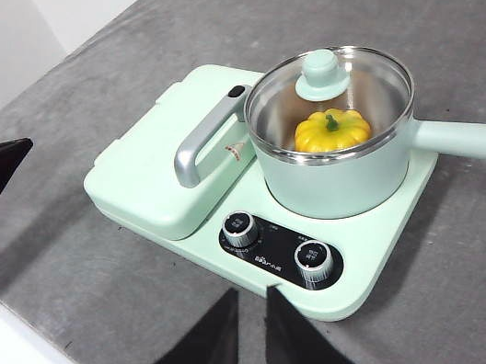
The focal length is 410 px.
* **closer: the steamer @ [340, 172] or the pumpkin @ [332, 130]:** steamer
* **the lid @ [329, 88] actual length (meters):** 0.15
